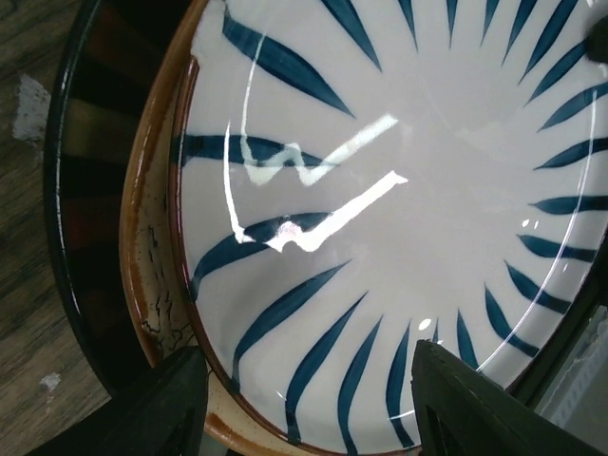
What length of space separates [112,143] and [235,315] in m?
0.054

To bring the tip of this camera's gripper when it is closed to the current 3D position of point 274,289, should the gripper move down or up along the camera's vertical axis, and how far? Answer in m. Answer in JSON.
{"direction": "up", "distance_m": 0.018}

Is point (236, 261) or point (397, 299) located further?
point (397, 299)

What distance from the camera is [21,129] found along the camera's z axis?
0.319 feet

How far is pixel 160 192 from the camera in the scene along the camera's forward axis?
0.085 metres

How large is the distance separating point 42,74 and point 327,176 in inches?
3.22

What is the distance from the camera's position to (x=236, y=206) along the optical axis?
98 millimetres

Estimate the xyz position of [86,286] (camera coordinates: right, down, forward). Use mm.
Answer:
(-52, 13, 87)

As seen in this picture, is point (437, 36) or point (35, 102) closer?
point (35, 102)

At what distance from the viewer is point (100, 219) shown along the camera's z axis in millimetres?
87

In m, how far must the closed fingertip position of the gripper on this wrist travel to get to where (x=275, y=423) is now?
0.036

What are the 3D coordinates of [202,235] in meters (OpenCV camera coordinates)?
(-0.027, 0.001, 0.094)

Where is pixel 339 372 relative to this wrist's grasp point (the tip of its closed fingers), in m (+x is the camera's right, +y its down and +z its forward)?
(0.010, 0.015, 0.034)

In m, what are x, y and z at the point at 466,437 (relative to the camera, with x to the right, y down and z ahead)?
(0.028, 0.037, 0.065)

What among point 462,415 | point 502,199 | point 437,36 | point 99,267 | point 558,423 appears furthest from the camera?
point 558,423

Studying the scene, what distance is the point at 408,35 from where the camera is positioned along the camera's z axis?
11.6 cm

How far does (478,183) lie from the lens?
150 millimetres

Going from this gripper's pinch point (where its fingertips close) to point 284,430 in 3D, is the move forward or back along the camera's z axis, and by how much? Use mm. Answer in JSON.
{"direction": "forward", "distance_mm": 24}

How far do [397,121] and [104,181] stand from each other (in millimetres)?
90

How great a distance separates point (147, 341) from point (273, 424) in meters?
0.051

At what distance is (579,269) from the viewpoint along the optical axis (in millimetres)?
181

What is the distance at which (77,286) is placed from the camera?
8.5 centimetres

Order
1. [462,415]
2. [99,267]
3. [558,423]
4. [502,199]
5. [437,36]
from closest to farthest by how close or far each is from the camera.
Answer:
1. [462,415]
2. [99,267]
3. [437,36]
4. [502,199]
5. [558,423]

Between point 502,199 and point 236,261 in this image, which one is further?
point 502,199

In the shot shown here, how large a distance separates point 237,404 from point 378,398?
5.7 cm

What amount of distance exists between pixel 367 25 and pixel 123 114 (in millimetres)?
72

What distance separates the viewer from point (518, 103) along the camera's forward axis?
146 mm
